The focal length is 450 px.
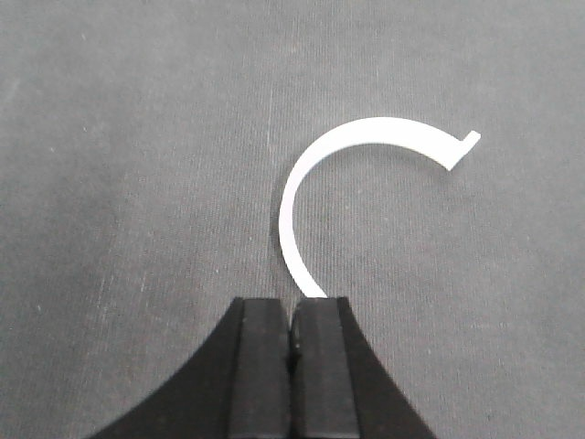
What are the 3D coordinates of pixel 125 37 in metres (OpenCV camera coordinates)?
(-0.127, -0.131, 0.367)

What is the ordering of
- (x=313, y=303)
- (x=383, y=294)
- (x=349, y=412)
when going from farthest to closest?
(x=383, y=294) → (x=313, y=303) → (x=349, y=412)

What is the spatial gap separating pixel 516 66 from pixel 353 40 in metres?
0.15

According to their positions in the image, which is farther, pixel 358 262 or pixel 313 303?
pixel 358 262

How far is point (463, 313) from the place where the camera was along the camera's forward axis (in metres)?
0.31

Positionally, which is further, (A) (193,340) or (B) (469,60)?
(B) (469,60)

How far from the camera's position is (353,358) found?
0.09 m

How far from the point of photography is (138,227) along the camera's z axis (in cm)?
31.1

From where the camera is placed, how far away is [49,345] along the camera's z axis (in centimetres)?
27.9

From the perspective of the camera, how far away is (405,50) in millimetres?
391

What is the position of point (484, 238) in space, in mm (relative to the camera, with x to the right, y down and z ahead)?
(149, 29, 334)

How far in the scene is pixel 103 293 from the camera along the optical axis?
0.29 meters

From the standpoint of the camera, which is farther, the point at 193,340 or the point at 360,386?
the point at 193,340

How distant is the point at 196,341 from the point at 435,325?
0.521ft

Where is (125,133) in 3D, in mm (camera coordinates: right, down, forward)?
(-116, -48, 336)

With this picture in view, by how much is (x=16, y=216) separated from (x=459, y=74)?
36.0 cm

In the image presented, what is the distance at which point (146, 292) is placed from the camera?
0.969 ft

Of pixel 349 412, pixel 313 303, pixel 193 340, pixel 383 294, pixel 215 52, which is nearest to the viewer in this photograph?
pixel 349 412

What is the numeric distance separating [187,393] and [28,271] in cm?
26.5

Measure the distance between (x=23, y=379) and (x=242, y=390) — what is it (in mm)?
255

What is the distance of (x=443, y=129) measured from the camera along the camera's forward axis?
365 millimetres

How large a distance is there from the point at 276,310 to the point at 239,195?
228 mm

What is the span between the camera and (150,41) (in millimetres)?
368
